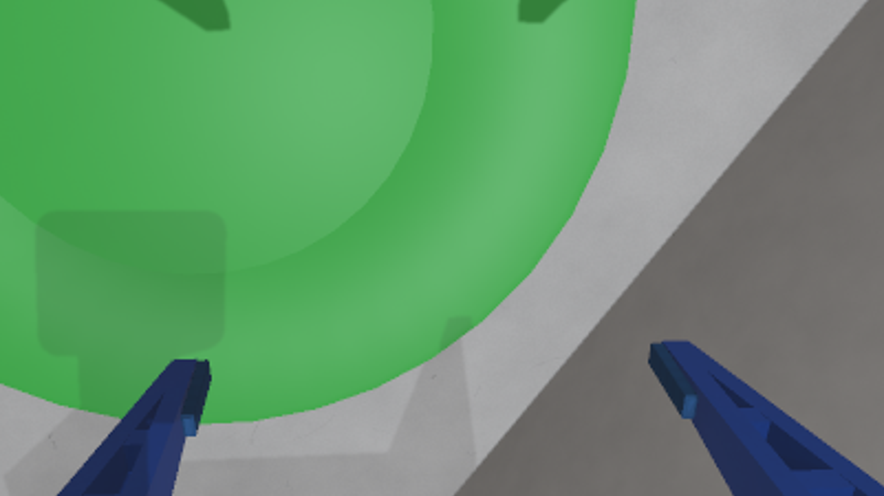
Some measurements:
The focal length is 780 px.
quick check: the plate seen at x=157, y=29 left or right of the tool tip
Left.

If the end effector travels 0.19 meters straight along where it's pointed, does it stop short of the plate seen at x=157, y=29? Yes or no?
No.

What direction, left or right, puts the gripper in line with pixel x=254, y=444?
Left.

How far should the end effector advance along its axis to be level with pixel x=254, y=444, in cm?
12.7 centimeters.

